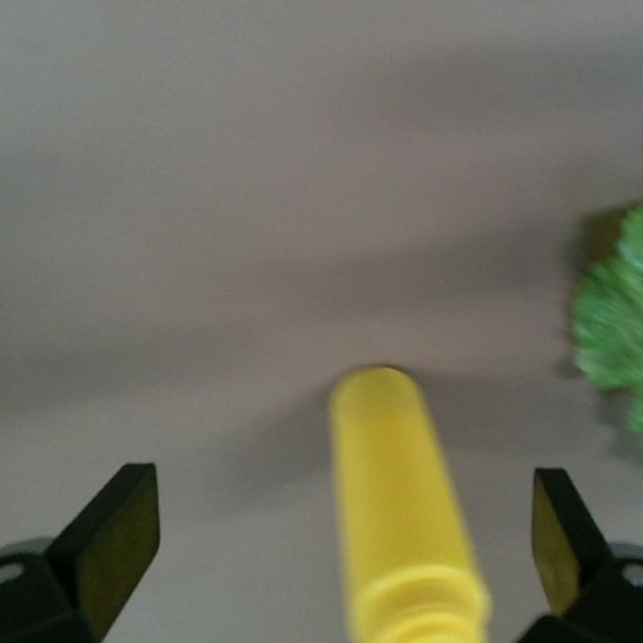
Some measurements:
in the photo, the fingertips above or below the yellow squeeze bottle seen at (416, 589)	above
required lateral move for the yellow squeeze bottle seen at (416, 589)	right
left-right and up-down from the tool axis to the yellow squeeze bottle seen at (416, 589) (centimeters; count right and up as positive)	(2, -6)
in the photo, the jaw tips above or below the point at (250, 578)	above
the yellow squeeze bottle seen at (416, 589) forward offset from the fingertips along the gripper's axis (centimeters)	4
